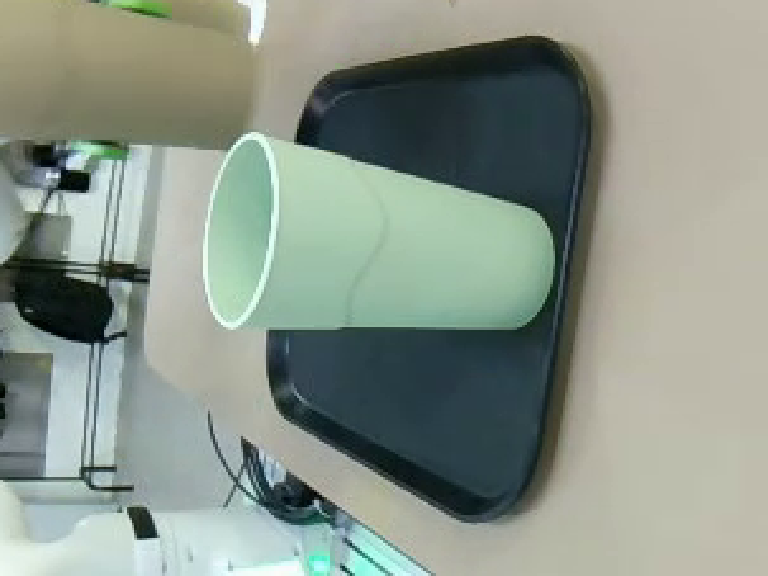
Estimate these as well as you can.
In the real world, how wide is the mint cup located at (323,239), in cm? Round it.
roughly 7 cm

